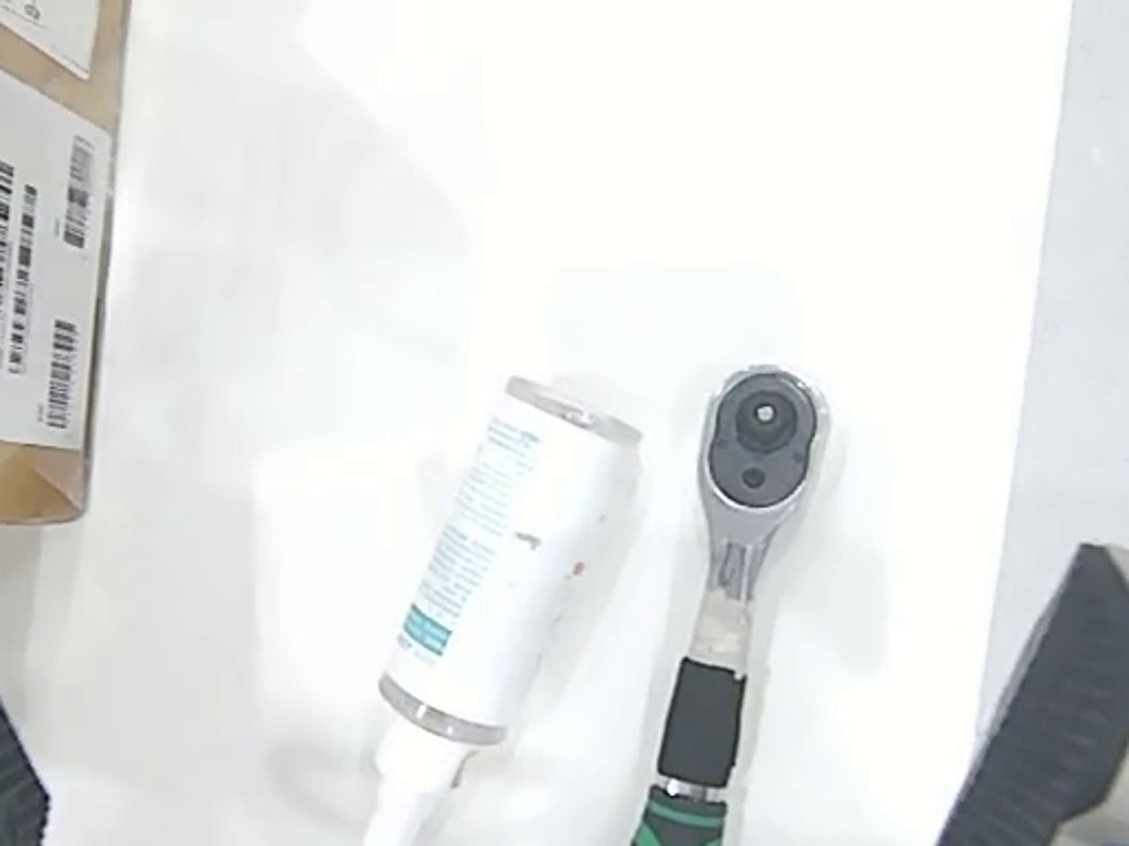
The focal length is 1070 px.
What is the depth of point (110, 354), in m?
0.340
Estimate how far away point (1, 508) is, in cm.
30.9
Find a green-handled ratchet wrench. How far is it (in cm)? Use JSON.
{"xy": [758, 451], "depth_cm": 28.7}
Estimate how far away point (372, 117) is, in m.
0.317
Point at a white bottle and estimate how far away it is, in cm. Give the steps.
Pixel: (554, 466)
Edges: (411, 601), (540, 657)
Apparent size = √((540 - 411)² + (657 - 601)²) = 141 px
Actual size ≈ 3.8 cm
Distance = focal length × actual size / apparent size = 1070 × 3.8 / 141 = 28.8 cm
